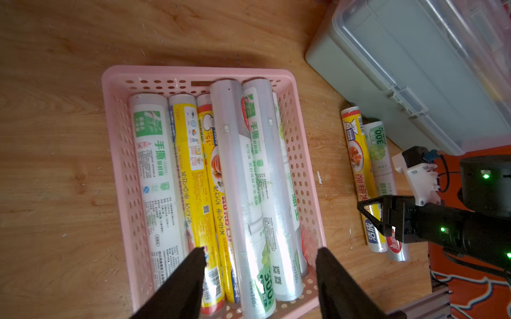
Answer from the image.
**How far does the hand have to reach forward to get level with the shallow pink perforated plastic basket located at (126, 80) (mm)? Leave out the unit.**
163

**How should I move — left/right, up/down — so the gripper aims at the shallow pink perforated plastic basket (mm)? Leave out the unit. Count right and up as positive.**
[-154, 66]

